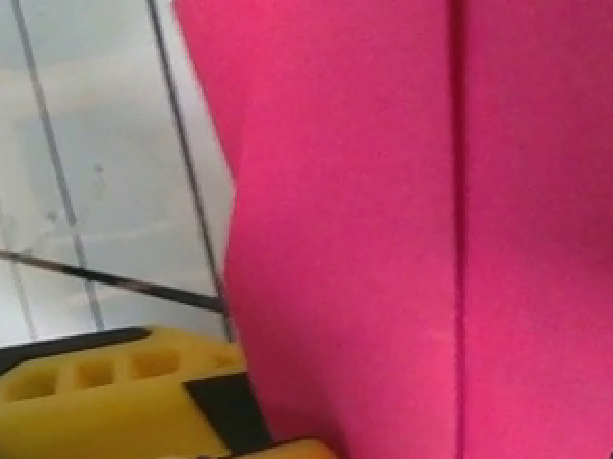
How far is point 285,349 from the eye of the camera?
0.483 ft

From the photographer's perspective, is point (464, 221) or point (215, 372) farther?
point (215, 372)

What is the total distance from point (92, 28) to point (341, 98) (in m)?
0.117

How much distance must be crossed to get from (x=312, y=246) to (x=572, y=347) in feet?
0.153

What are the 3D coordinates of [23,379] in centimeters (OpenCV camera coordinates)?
(-5.5, 2.9, 17.0)

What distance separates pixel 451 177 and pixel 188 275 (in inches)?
4.25

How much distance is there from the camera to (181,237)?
0.203 meters

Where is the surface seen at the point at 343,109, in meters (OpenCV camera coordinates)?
(0.006, -0.018, 0.121)

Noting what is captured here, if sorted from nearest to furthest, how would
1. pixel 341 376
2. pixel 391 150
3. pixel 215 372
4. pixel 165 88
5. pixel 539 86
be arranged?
pixel 539 86
pixel 391 150
pixel 341 376
pixel 215 372
pixel 165 88

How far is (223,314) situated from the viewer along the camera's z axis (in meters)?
0.196

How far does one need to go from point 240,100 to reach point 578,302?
0.082 metres

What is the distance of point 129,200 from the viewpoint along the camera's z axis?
22.6cm

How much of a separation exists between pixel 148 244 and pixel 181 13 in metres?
0.074

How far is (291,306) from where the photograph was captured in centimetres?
14.2

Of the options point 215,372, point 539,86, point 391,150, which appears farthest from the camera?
point 215,372

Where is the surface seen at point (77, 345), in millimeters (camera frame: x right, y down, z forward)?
(-48, 24, 180)

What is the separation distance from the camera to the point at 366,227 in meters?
0.125

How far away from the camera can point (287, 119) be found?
0.425ft

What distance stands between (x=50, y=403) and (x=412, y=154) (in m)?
0.088

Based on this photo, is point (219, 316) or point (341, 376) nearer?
point (341, 376)

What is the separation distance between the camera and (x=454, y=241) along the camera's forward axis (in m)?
0.114

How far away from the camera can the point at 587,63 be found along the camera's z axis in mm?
90

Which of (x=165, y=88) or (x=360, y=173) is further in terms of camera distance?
(x=165, y=88)
